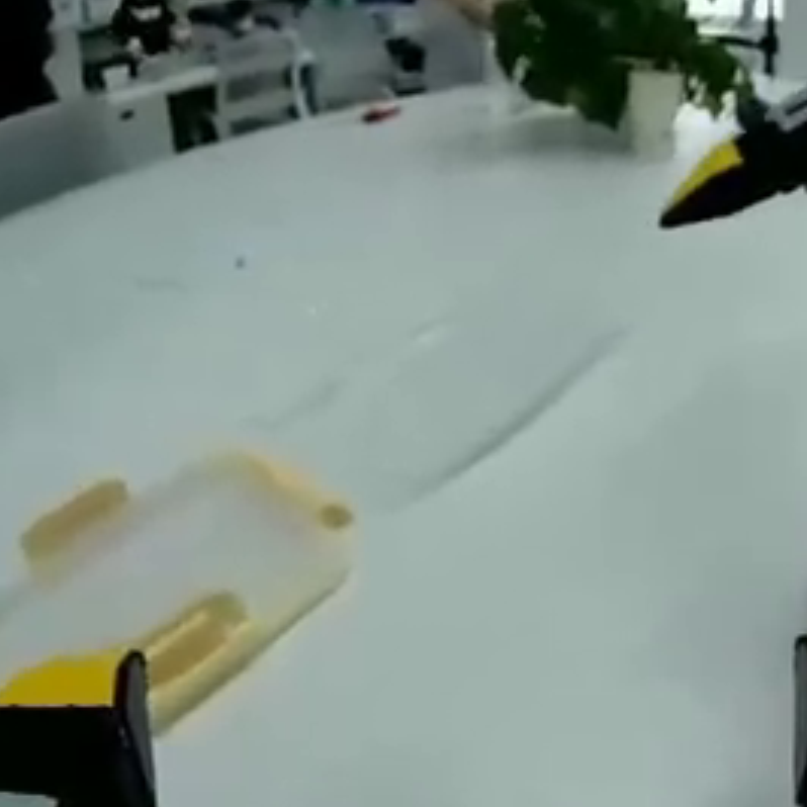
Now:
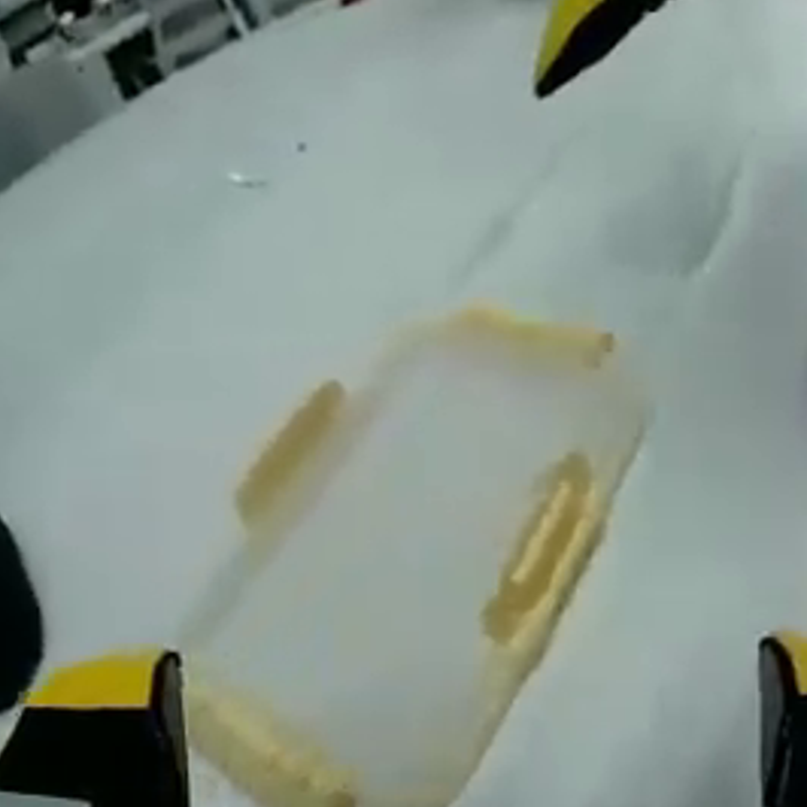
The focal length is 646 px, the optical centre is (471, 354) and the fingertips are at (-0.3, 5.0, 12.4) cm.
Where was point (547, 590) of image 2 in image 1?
[179, 678]
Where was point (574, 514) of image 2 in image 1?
[212, 637]
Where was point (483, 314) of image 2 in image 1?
[260, 463]
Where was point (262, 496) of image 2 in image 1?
[45, 546]
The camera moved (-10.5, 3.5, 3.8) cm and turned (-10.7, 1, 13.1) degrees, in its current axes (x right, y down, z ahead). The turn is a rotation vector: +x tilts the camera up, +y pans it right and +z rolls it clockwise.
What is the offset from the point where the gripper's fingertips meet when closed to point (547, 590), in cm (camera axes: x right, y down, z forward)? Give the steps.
Same point in image 1: (179, 678)
Lens distortion: too large to triangulate
Depth by eye: about 17.4 cm
Right of the camera: about 2.2 cm
Down from the camera: about 6.7 cm
From the fingertips = (right, down, depth) - fingertips = (2.2, 6.7, 17.4) - (-0.3, 5.0, 12.4) = (2.5, 1.7, 5.0) cm
Between the fingers? no
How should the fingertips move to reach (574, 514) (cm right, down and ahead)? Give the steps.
Same point in image 1: (212, 637)
Lens distortion: too large to triangulate
Depth by eye: about 18.2 cm
Right of the camera = (x - centre x) * depth / focal length = (574 - 471) * 18.2 / 646 = 2.9 cm
Down from the camera = (y - centre y) * depth / focal length = (514 - 354) * 18.2 / 646 = 4.5 cm
From the fingertips = (right, down, depth) - fingertips = (2.9, 4.5, 18.2) - (-0.3, 5.0, 12.4) = (3.2, -0.5, 5.8) cm
Between the fingers? no
